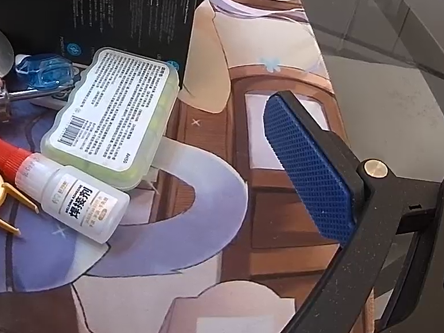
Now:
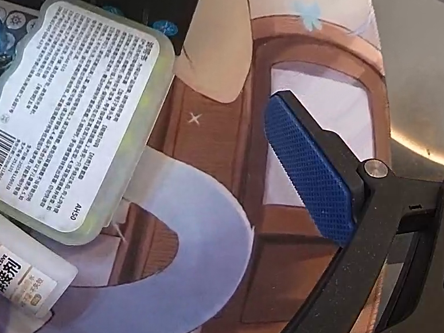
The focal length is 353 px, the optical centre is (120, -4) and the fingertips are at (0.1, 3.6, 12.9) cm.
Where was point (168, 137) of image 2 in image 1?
[179, 132]
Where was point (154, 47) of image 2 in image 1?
[166, 69]
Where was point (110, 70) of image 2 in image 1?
[141, 82]
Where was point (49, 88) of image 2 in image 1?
[104, 93]
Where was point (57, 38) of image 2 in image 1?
[107, 68]
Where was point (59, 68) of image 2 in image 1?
[110, 82]
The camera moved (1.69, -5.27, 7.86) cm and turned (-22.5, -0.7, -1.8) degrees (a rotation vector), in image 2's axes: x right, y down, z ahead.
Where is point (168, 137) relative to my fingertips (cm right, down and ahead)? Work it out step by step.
Same point in image 1: (179, 132)
Lens distortion: large, but it has little effect on this depth
Without the rotation = (179, 132) rotated by (22.5, 0.7, 1.8) degrees = (177, -11)
Parallax in y = -11 - 137 = -148 px
Pixels from centre = -11 - (-4) = -7 px
Depth = (focal length × move down - pixels from centre × move ahead) / parallax = (353 × (-5.27) - (-7) × 7.86) / (-148) = (-1860.31 - (-55.02)) / (-148) = -1805.29 / (-148) = 12.2 cm
Right of the camera ≈ 1.8 cm
Down from the camera ≈ 5.2 cm
From the fingertips = (right, down, depth) - fingertips = (1.8, 5.2, 12.2) - (0.1, 3.6, 12.9) = (1.7, 1.6, -0.7) cm
Between the fingers? maybe
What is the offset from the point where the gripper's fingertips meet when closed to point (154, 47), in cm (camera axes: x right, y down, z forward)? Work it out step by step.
Same point in image 1: (166, 69)
Lens distortion: small
Without the rotation = (166, 69) rotated by (22.5, 0.7, 1.8) degrees = (170, -70)
Parallax in y = -70 - 47 = -117 px
Pixels from centre = -70 - (-4) = -66 px
Depth = (focal length × move down - pixels from centre × move ahead) / parallax = (353 × (-5.27) - (-66) × 7.86) / (-117) = (-1860.31 - (-518.76)) / (-117) = -1341.55 / (-117) = 11.5 cm
Right of the camera = (x - centre x) × depth / focal length = (154 - 120) × 11.5 / 353 = 1.1 cm
Down from the camera = (y - centre y) × depth / focal length = (47 - (-4)) × 11.5 / 353 = 1.7 cm
From the fingertips = (right, down, depth) - fingertips = (1.1, 1.7, 11.5) - (0.1, 3.6, 12.9) = (1.0, -1.9, -1.4) cm
Between the fingers? no
